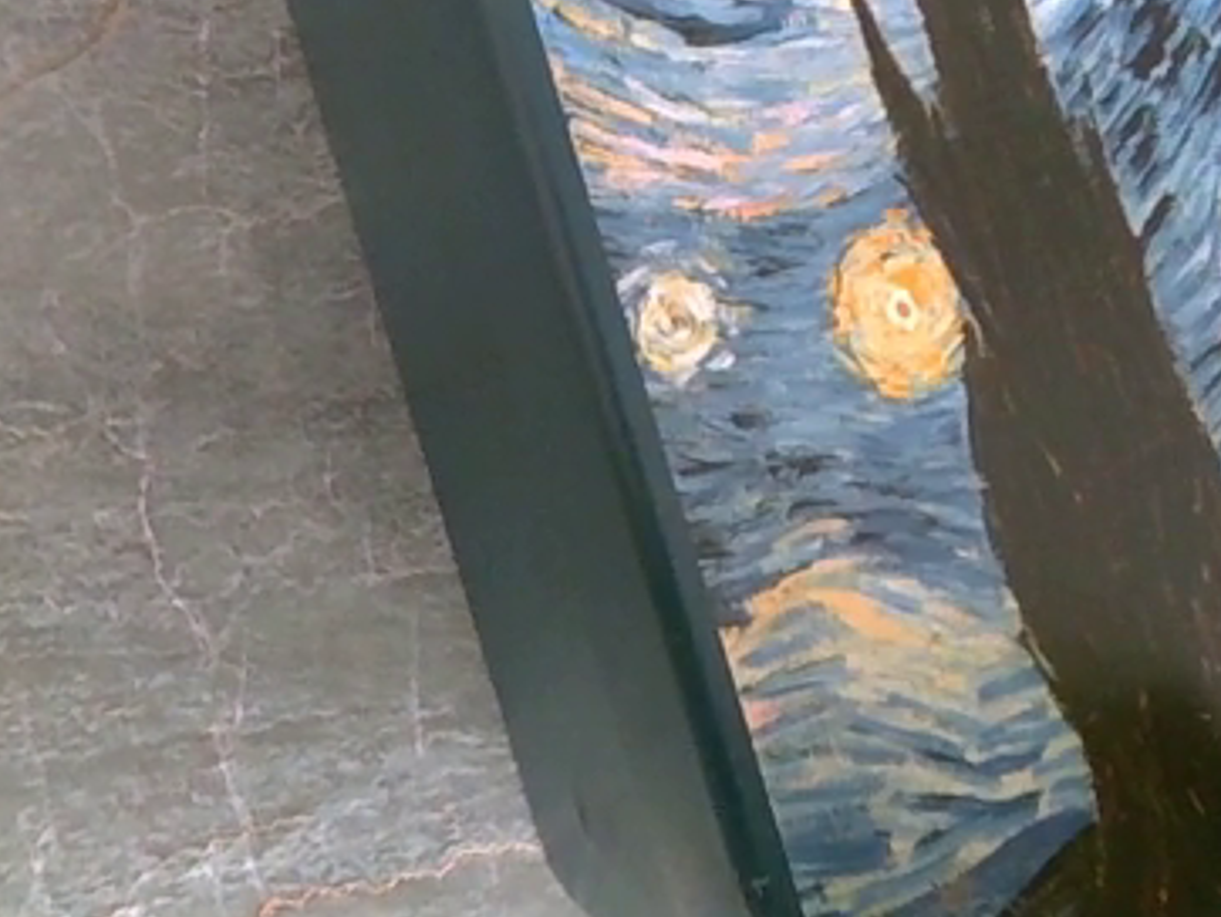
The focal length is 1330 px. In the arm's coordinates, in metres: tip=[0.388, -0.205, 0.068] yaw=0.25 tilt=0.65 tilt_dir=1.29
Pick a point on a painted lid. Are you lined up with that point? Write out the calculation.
Painted lid: at (1131, 156)
Spot straight below the gripper: (590, 784)
Gap right in the image ≈ 0.035 m
Gap up in the image ≈ 0.043 m
Image right, in the arm's axes = (cos(yaw), sin(yaw)) = (cos(0.25), sin(0.25)) = (0.969, 0.247)
Image up, in the arm's axes = (-sin(yaw), cos(yaw)) = (-0.247, 0.969)
Move = gap right × image right + gap up × image up = 0.035 × (0.969, 0.247) + 0.043 × (-0.247, 0.969) = (0.023, 0.050) m
New position = tip + move = (0.388, -0.205) + (0.023, 0.050) = (0.411, -0.155) m
Distance to move = √(0.023² + 0.050²) = 0.055 m
Lined up (within 0.02 m)? 0.055 ≥ 0.02, so no
